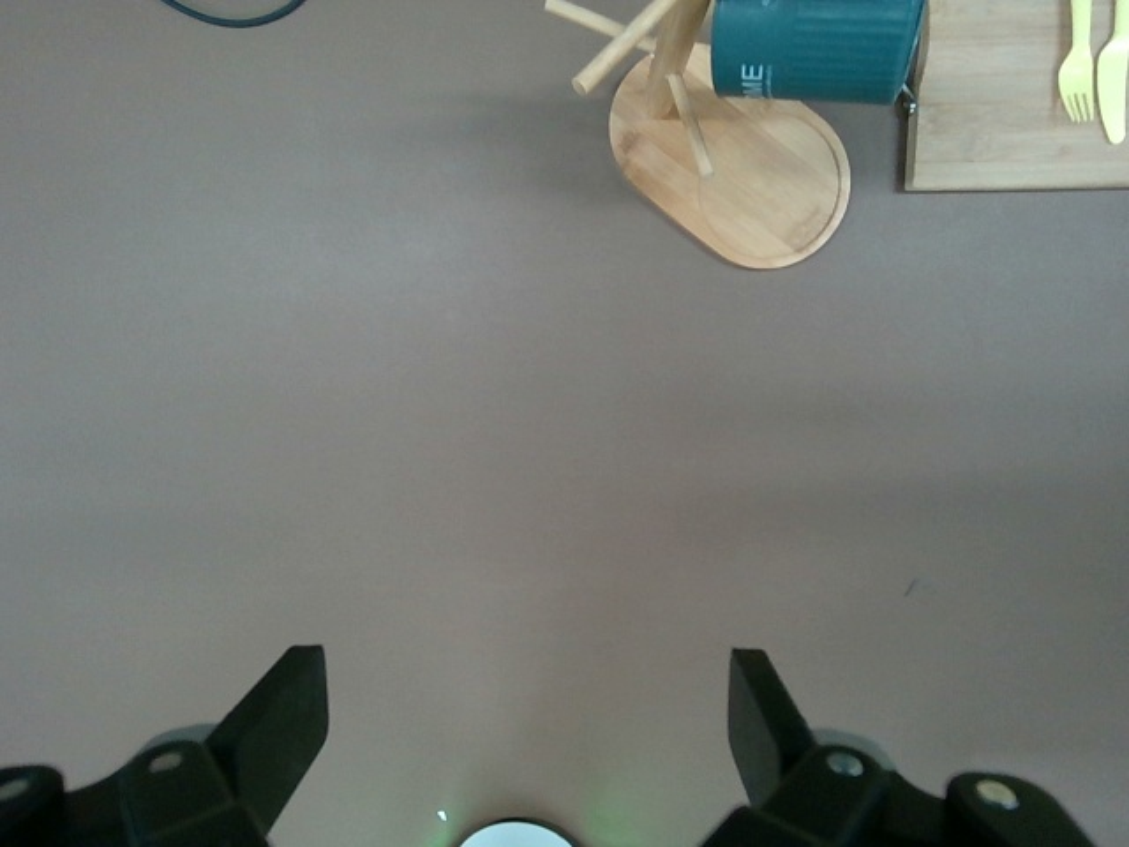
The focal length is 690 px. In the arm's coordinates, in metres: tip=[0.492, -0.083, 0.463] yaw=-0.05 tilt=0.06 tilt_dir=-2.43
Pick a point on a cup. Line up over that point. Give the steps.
Cup: pixel (814, 50)
Where the gripper would land: (581, 432)
Error right in the picture ≈ 0.132 m
Error up in the picture ≈ 0.230 m
Picture right, in the arm's axes = (cos(yaw), sin(yaw)) = (cos(-0.05), sin(-0.05)) = (0.999, -0.050)
Picture up, in the arm's axes = (-sin(yaw), cos(yaw)) = (0.050, 0.999)
Move = error right * picture right + error up * picture up = 0.132 * (0.999, -0.050) + 0.230 * (0.050, 0.999) = (0.143, 0.223) m
New position = tip + move = (0.492, -0.083) + (0.143, 0.223) = (0.635, 0.140) m
Distance to move = sqrt(0.143^2 + 0.223^2) = 0.265 m
Lined up to begin with (within 0.02 m)? 0.265 >= 0.02, so no
